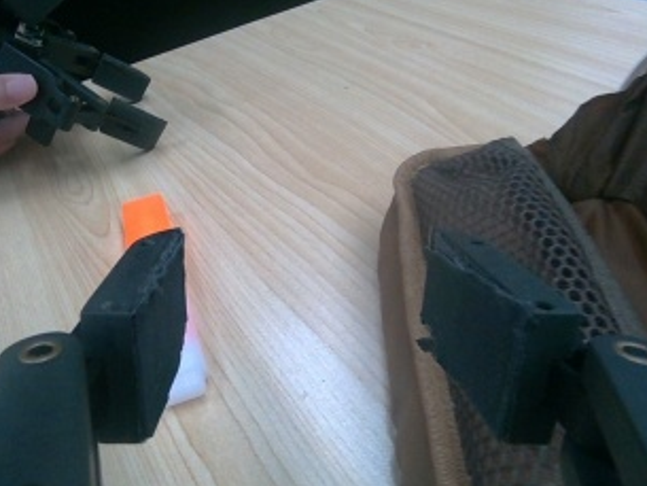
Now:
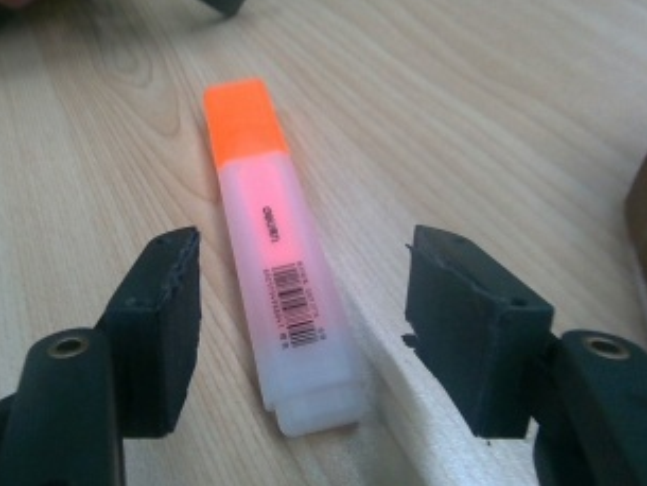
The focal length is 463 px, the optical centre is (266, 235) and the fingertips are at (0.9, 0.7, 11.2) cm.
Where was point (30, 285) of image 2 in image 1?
[4, 341]
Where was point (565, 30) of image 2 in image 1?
[371, 142]
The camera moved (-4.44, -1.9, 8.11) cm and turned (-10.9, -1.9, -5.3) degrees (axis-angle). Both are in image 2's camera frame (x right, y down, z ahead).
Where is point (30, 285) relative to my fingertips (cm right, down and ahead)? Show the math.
Same point in image 1: (4, 341)
Lens distortion: small
Corrected for the turn = (4, 341) rotated by (10.9, 1.9, 5.3) degrees = (24, 227)
Disparity in y = 227 − 285 = -58 px
Pixels from centre = 227 − 235 = -8 px
Depth = (focal length × move down − pixels from centre × move ahead) ÷ disparity = (463 × (-1.9) − (-8) × 8.11) ÷ (-58) = (-879.7 − (-64.88)) ÷ (-58) = -814.82 ÷ (-58) = 14.0 cm
Right of the camera = (x − centre x) × depth ÷ focal length = (30 − 266) × 14.0 ÷ 463 = -7.1 cm
Down from the camera = (y − centre y) × depth ÷ focal length = (285 − 235) × 14.0 ÷ 463 = 1.5 cm
From the fingertips = (right, down, depth) − fingertips = (-7.1, 1.5, 14.0) − (0.9, 0.7, 11.2) = (-8.0, 0.8, 2.8) cm
If I closed now, would that point be between the fingertips? no
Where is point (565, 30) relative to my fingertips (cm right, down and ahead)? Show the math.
Same point in image 1: (371, 142)
Lens distortion: small
Corrected for the turn = (371, 142) rotated by (10.9, 1.9, 5.3) degrees = (407, 56)
Disparity in x = 407 − 565 = -158 px
Pixels from centre = 407 − 266 = 141 px
Depth = (focal length × move right − pixels from centre × move ahead) ÷ disparity = (463 × (-4.44) − 141 × 8.11) ÷ (-158) = (-2055.72 − 1143.51) ÷ (-158) = -3199.23 ÷ (-158) = 20.2 cm
Right of the camera ≈ 13.2 cm
Down from the camera ≈ -9.1 cm
From the fingertips = (right, down, depth) − fingertips = (13.2, -9.1, 20.2) − (0.9, 0.7, 11.2) = (12.3, -9.8, 9.0) cm
If I closed now, would that point be between the fingertips? no
